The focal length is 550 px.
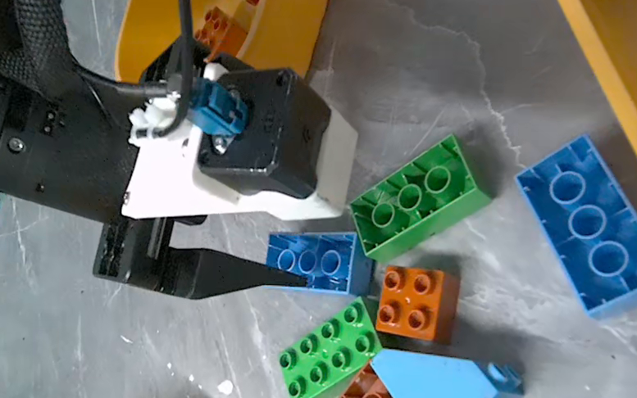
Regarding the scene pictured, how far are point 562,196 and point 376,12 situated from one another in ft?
0.55

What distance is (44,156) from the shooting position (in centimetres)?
20.0

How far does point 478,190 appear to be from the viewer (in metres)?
0.27

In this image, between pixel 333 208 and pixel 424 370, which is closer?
pixel 333 208

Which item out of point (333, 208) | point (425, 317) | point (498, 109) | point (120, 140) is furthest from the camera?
point (498, 109)

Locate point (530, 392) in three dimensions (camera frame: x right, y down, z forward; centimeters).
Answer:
(9.2, 8.1, 24.9)

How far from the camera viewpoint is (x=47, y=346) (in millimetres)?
505

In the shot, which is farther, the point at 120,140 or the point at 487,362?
the point at 487,362

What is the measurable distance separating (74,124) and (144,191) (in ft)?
0.12

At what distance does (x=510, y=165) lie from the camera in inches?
11.18

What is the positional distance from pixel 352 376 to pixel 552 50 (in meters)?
0.18

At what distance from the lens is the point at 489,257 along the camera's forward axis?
0.907 ft

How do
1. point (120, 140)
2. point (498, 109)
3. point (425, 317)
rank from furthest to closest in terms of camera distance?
point (498, 109), point (425, 317), point (120, 140)

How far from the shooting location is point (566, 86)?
28.0cm

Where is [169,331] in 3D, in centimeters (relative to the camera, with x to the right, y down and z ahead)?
(-11.3, 9.5, 40.2)

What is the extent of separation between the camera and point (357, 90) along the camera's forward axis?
1.163ft

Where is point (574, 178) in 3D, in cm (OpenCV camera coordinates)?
(10.4, -0.6, 24.5)

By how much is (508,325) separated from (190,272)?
14.7cm

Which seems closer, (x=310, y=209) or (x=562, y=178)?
(x=310, y=209)

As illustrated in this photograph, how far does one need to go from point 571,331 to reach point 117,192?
0.652ft

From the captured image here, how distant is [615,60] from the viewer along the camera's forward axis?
207 mm

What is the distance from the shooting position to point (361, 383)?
27.4 centimetres

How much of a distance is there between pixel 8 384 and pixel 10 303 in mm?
88
